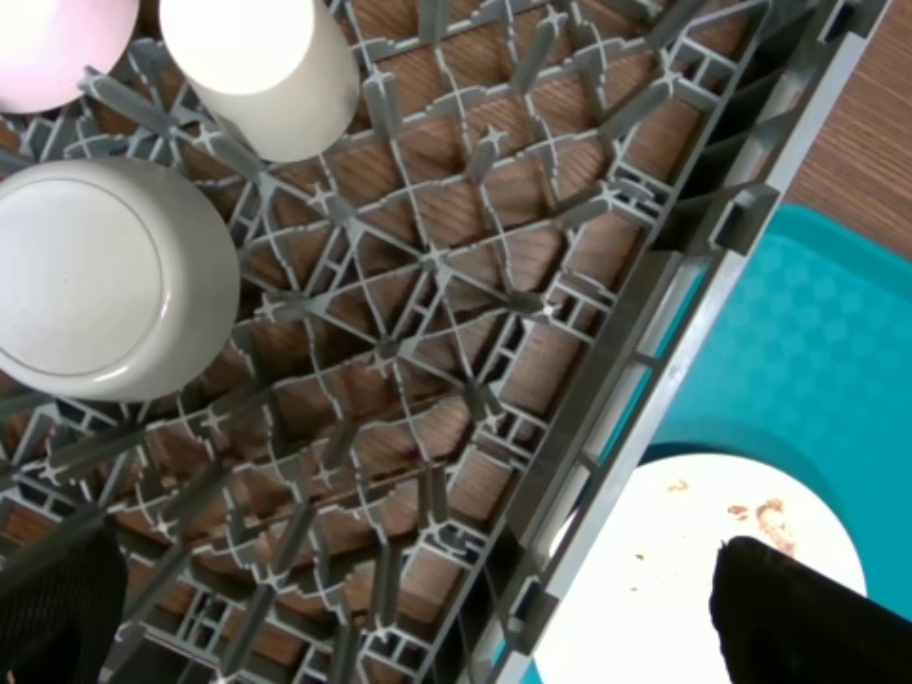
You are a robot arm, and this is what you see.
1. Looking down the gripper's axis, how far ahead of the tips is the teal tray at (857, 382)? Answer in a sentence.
The forward distance from the fingertips along the gripper's axis to the teal tray at (857, 382) is 23.6 cm.
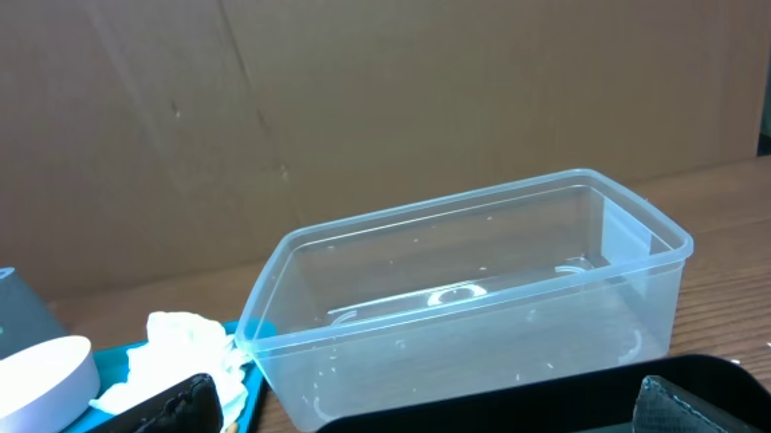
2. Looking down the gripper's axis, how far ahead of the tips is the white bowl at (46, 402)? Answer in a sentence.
The forward distance from the fingertips along the gripper's axis to the white bowl at (46, 402) is 19.1 cm.
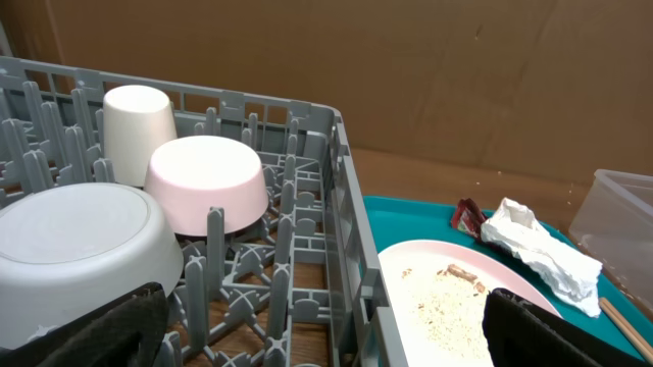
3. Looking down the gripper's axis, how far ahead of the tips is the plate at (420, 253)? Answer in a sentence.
The forward distance from the fingertips along the gripper's axis to the plate at (420, 253) is 20.9 cm.
